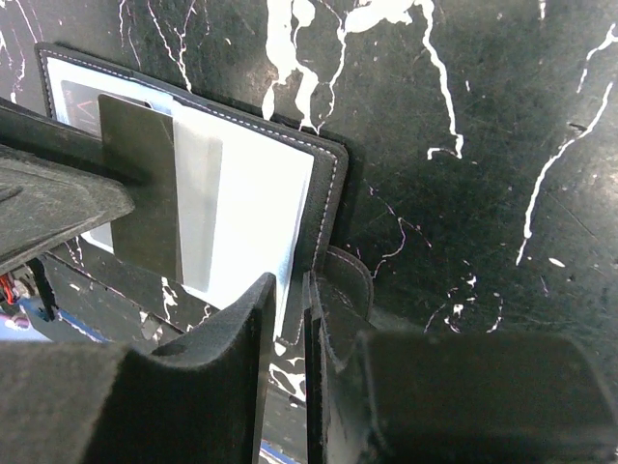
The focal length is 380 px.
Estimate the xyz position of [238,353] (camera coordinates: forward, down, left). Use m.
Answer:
(0.073, 0.023, 0.014)

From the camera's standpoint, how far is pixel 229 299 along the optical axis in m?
0.185

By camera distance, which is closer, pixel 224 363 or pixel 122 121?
pixel 224 363

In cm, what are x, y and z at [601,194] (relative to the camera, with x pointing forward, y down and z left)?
(10.0, -1.1, -7.8)

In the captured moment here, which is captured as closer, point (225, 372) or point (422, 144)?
point (225, 372)

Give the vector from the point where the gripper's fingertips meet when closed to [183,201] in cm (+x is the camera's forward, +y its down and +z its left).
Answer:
(1.4, -3.1, 4.6)

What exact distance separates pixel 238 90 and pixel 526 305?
12.4 cm

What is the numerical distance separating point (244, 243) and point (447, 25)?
0.349 feet

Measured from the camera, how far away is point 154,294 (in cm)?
23.4

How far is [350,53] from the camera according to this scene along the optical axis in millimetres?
114

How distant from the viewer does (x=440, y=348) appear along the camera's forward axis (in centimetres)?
3.4

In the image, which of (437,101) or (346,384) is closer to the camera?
(346,384)

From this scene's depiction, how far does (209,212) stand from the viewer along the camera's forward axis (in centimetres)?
16.1

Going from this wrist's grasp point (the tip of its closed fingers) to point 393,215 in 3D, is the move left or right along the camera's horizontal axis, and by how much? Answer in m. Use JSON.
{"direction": "right", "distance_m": 0.037}

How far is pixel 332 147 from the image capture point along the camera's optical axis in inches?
4.99

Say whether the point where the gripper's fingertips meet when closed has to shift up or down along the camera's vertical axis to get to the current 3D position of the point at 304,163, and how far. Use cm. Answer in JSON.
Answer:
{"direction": "up", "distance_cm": 4.2}

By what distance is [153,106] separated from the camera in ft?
0.499

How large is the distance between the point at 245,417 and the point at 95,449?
0.190 feet

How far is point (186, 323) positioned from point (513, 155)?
0.199 meters

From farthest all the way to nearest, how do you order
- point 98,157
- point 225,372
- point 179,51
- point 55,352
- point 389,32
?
point 98,157
point 179,51
point 389,32
point 225,372
point 55,352

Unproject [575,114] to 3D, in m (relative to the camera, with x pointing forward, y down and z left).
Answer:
(0.095, -0.030, -0.067)

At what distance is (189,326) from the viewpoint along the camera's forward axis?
23.3 cm

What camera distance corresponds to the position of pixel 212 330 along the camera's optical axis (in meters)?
0.087

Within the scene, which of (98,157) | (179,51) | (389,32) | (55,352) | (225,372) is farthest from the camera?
(98,157)

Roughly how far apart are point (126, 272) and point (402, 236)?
184 mm

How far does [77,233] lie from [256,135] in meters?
0.079

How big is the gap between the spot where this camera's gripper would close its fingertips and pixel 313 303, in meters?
0.040
